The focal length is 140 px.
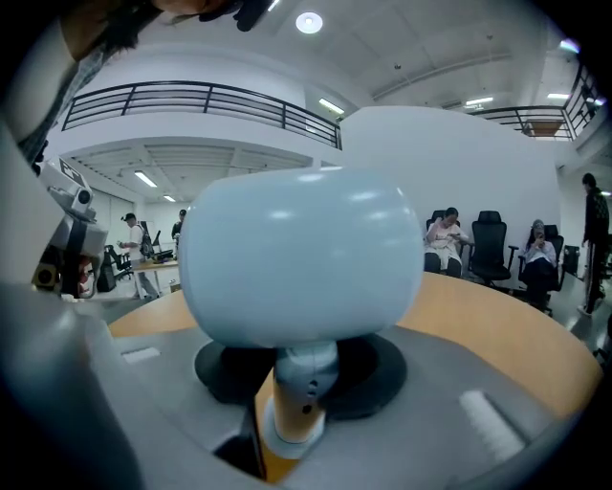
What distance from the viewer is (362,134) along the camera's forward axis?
247.9cm

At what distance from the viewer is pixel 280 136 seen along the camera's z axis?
2229mm

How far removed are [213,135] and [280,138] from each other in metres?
1.127

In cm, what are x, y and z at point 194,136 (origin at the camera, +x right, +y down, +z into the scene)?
(-164.4, -154.0, 153.1)

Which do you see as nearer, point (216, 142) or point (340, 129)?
point (216, 142)

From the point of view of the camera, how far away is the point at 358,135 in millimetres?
2578

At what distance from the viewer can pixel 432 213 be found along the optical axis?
68.17 inches

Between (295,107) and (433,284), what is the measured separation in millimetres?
3652

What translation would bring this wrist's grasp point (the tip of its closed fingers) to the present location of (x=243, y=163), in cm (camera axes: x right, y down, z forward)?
(-142.9, -183.2, 283.1)

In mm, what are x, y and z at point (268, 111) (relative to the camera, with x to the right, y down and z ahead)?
(-709, -2441, 2141)

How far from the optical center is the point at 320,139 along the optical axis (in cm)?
302.5

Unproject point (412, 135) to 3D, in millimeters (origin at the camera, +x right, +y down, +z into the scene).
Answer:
(1764, -1733, 1731)

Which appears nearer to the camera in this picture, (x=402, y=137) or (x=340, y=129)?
(x=402, y=137)

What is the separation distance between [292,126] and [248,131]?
3.261ft

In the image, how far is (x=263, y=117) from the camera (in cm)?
212.5

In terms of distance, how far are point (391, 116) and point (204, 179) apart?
4.780 m

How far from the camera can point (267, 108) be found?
2.152 m

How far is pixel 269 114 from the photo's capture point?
7.160 feet

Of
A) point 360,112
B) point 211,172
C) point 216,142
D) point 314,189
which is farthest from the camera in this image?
point 211,172

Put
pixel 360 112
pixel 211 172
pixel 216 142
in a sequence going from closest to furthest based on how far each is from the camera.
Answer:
1. pixel 216 142
2. pixel 360 112
3. pixel 211 172

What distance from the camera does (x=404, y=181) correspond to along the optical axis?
6.619 feet

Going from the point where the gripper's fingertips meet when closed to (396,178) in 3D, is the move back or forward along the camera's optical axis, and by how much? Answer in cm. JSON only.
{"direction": "forward", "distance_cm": 201.8}

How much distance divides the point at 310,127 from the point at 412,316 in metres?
3.817

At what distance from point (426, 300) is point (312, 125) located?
3.635 m

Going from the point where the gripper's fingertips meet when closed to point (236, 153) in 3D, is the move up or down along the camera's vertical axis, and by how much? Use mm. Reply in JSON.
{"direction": "up", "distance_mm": 1694}

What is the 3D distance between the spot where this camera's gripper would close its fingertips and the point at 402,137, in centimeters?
303.6

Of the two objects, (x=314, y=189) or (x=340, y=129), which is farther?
(x=340, y=129)
